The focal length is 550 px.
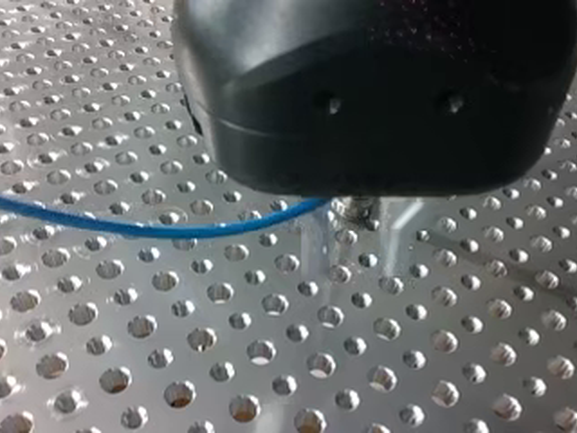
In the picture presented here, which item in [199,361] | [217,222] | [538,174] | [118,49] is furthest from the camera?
[118,49]

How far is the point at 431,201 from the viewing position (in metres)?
0.24

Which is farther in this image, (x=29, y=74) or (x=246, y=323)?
(x=29, y=74)

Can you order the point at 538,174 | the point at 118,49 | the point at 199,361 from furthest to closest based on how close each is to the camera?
the point at 118,49, the point at 538,174, the point at 199,361

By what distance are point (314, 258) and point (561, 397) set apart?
0.315 feet

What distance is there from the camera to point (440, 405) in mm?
168

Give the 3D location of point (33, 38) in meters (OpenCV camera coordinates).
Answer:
(-0.139, -0.097, 0.311)

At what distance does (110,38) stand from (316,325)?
22.1 cm

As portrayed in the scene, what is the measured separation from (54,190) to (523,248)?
191 mm

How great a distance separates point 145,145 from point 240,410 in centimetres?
13.4

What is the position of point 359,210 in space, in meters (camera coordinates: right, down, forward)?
(0.029, -0.003, 0.225)

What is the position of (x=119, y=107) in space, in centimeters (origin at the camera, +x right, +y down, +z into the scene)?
(-8.1, -5.2, 27.0)

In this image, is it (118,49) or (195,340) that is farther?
(118,49)

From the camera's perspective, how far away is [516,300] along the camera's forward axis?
20.0 centimetres

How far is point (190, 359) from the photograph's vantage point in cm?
17.2

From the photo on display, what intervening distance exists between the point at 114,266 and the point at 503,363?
0.14m

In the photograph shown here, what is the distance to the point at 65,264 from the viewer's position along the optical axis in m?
0.20

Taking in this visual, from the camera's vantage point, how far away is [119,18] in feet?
1.11

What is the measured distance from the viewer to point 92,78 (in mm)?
286

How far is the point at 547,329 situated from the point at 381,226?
0.07 meters

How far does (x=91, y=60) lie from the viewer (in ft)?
0.99

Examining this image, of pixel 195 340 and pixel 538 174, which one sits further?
pixel 538 174

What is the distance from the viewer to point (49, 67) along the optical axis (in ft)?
0.95
